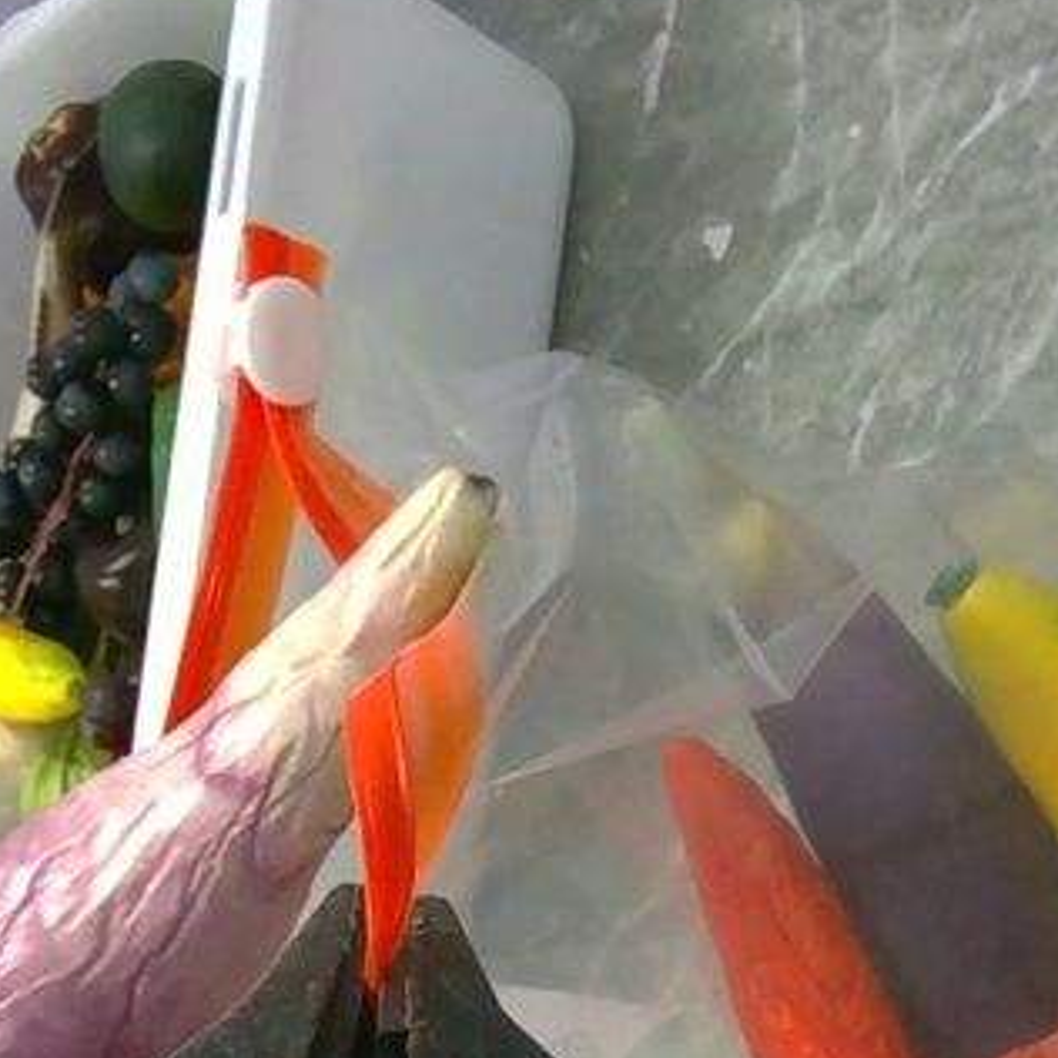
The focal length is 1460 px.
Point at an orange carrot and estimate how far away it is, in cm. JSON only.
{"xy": [818, 1019], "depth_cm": 24.8}
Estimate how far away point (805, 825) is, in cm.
25.1
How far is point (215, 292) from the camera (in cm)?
39.2
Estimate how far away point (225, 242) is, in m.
0.393
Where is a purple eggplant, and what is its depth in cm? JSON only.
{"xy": [118, 919], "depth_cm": 15.3}
